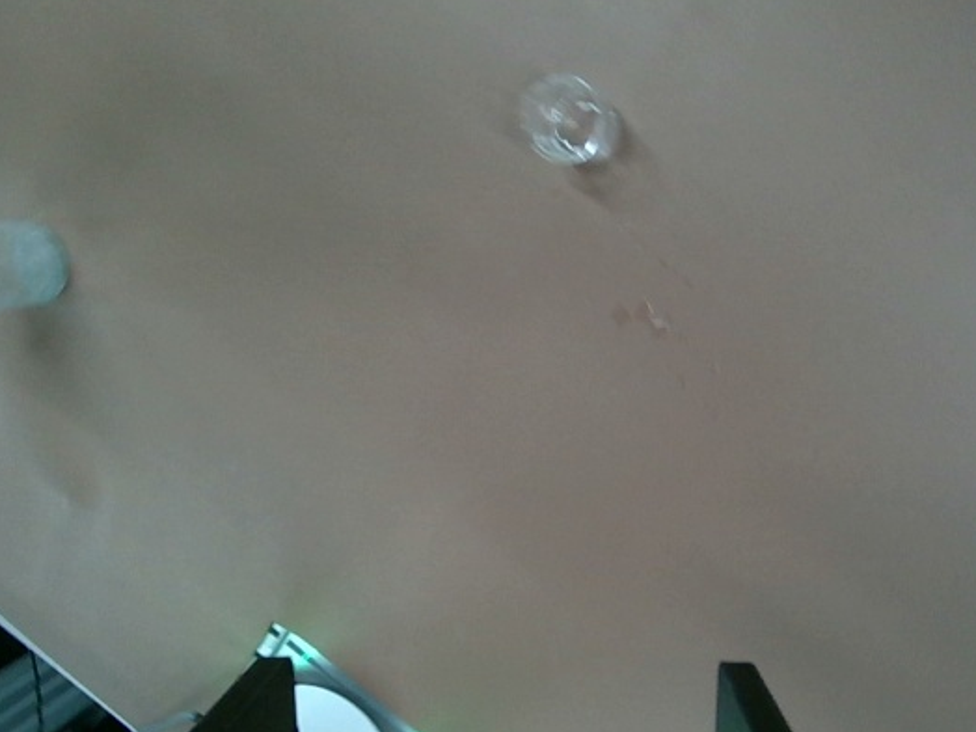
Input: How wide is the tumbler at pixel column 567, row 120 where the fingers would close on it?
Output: 68 mm
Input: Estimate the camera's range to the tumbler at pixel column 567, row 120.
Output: 476 mm
